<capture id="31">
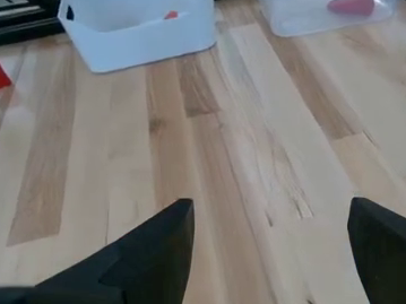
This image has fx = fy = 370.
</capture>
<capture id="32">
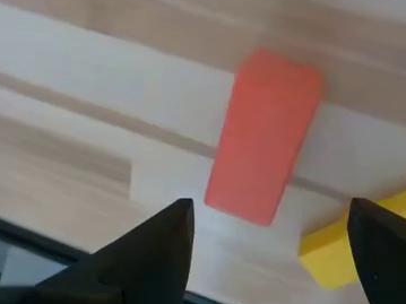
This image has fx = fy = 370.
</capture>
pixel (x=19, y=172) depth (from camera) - 21.8 cm
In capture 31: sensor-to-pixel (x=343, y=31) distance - 49.5 cm
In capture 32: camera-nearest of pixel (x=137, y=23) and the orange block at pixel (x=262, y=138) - the orange block at pixel (x=262, y=138)
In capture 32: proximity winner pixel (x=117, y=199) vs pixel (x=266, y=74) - pixel (x=266, y=74)
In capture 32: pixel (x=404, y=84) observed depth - 13.6 cm
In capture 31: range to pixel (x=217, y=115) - 41.4 cm
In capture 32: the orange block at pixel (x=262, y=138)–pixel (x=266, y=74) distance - 2.3 cm
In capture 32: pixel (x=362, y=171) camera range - 16.0 cm
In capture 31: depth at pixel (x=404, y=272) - 7.2 cm
